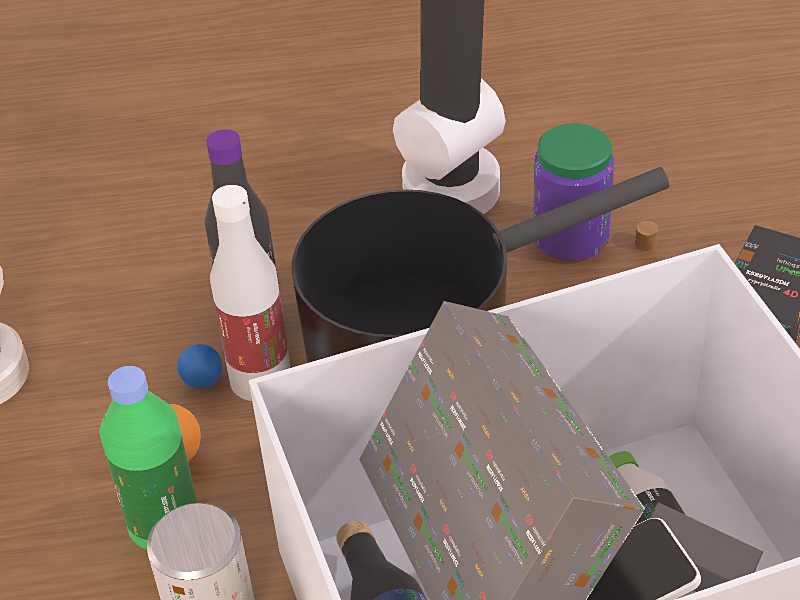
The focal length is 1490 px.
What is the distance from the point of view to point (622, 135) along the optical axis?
167.2 centimetres

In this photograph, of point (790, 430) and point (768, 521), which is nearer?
point (790, 430)

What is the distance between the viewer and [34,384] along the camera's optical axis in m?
1.44

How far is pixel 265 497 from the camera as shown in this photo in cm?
133.1

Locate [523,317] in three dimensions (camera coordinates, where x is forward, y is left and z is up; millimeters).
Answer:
(1186, -99, -14)

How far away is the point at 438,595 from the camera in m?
1.05

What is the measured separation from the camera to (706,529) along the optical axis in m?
1.15

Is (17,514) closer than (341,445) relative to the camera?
No

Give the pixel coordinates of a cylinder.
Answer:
[646,235]

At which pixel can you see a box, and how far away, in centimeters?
(495, 470), 101.8 centimeters

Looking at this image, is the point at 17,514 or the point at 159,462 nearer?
the point at 159,462

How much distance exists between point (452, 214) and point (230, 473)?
330 mm

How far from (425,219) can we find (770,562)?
0.47m

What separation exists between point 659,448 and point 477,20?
0.44 metres

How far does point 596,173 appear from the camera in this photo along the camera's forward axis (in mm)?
1452

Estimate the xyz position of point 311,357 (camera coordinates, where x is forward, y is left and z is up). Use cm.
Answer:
(140.3, 8.3, -5.4)

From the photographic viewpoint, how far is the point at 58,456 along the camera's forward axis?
1.38 m

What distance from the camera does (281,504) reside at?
115.3 cm

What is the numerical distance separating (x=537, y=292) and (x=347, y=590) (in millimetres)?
398
